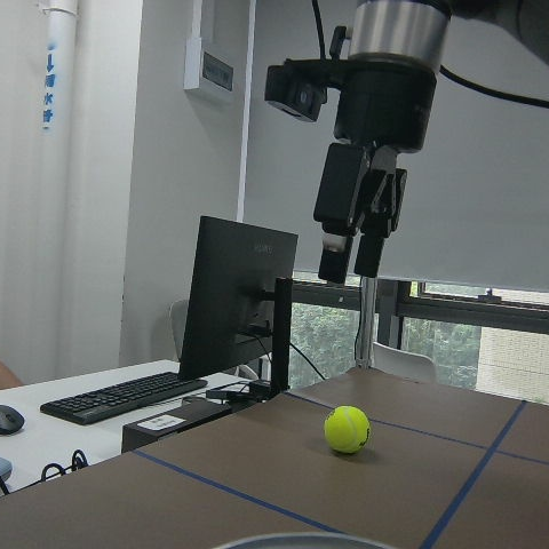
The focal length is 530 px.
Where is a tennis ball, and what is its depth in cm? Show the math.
Position in the image: (348, 423)
Edge pixels: (347, 406), (347, 453)
Size in pixels = 453 − 406 = 47 px
Actual size ≈ 6.7 cm
Depth = focal length × actual size ÷ size in pixels = 530 × 6.7 ÷ 47 = 75.6 cm
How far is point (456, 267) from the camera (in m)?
2.367
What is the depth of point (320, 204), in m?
0.393
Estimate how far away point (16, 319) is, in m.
2.318
